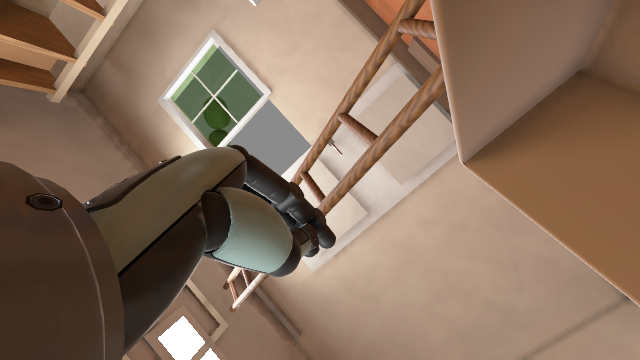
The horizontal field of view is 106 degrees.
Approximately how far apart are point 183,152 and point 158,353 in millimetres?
1870

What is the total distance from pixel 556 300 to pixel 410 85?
2.284 metres

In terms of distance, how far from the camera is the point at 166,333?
5.797 feet

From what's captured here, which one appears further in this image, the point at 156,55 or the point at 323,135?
the point at 156,55

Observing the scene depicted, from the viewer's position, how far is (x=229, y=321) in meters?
2.243

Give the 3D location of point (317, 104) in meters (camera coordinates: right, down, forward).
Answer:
(-0.024, -0.736, 2.369)

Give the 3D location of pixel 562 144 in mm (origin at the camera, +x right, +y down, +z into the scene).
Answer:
(246, -36, 247)

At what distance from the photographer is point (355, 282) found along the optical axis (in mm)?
2472

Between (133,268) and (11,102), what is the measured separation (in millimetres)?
3473

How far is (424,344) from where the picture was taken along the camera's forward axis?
94.41 inches

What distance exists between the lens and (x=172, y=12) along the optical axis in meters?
2.567

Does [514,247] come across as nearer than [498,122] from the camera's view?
No

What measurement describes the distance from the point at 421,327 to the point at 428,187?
138.7 centimetres

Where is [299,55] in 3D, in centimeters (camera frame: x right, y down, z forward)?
(-19.9, -120.7, 235.6)

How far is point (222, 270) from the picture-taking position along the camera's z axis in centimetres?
260.4

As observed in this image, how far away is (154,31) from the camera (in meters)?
2.629

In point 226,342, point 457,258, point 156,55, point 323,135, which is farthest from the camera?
point 156,55

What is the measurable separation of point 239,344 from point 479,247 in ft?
7.641

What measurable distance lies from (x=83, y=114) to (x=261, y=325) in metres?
2.986

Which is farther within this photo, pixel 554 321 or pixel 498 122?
pixel 554 321

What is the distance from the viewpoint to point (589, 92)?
0.815 feet

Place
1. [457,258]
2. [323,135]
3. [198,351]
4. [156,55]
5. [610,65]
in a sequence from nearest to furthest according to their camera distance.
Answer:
1. [610,65]
2. [323,135]
3. [198,351]
4. [457,258]
5. [156,55]

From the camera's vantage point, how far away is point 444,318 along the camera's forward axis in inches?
91.97
